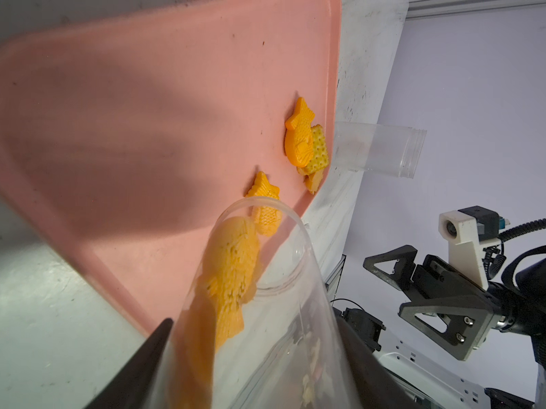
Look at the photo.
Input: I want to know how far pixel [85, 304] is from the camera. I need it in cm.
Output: 11.1cm
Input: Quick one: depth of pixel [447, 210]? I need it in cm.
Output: 70.5cm
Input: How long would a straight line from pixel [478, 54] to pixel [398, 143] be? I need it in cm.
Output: 56.5cm
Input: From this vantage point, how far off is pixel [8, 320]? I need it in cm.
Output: 8.6cm
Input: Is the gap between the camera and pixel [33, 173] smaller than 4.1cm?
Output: Nope
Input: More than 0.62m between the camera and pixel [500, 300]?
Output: Nope
